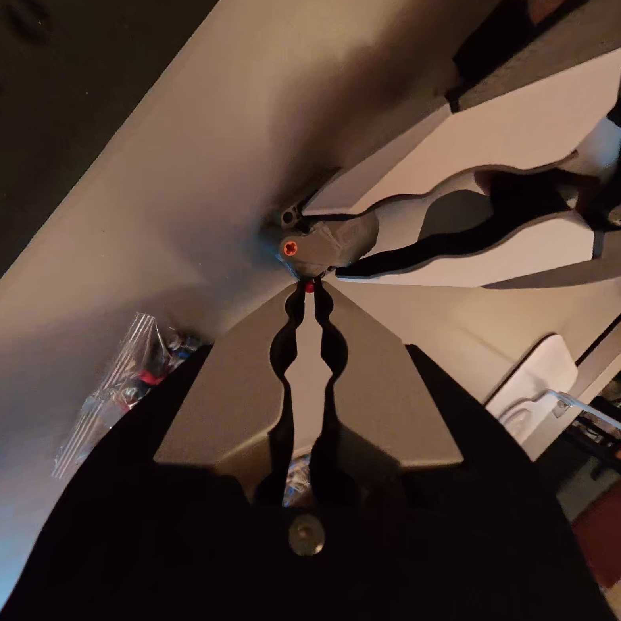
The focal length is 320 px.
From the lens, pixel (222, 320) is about 6 inches away.
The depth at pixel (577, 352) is 16 inches.
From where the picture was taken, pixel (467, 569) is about 2 inches away.
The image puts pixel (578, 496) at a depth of 42 inches.
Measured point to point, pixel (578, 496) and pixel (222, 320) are 57 inches apart.
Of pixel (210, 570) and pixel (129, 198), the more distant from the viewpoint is pixel (129, 198).
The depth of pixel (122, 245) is 5 inches.
